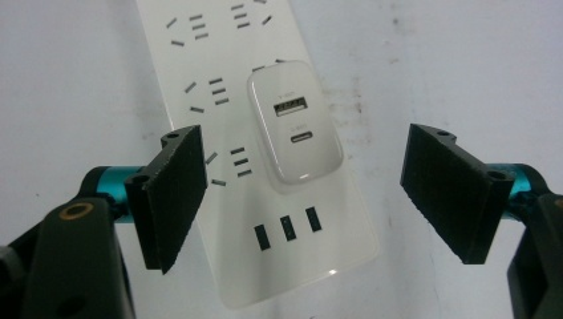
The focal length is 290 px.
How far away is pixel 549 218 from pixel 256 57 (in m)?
0.145

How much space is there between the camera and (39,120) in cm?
18.0

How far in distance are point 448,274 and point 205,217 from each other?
15.3cm

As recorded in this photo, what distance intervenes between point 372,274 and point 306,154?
110 mm

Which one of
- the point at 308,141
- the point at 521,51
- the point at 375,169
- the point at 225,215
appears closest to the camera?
the point at 308,141

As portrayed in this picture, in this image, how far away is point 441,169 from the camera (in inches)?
3.49

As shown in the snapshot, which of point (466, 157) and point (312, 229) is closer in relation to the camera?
point (466, 157)

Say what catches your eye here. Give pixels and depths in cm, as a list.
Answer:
- strip (266,219): 14.9 cm
- charger (296,130): 10.9 cm

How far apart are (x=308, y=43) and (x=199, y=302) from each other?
0.595 ft

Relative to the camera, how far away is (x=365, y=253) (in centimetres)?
14.8

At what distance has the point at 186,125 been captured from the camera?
0.156 m

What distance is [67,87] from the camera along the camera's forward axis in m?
0.185

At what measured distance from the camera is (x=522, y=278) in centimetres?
6.6

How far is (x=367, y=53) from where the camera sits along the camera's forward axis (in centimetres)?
20.6

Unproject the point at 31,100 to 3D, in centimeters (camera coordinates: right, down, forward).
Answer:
(-15.9, -3.7, 18.2)

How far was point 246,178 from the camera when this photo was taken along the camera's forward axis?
152 mm

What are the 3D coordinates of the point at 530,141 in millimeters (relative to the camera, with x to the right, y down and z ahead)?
(175, -12, 201)

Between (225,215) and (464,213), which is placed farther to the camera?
(225,215)
